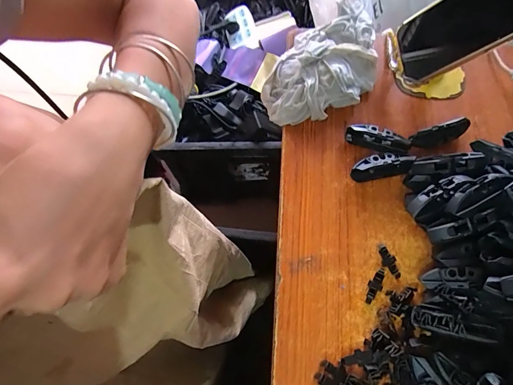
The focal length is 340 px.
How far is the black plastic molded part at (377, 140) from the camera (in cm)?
37.4
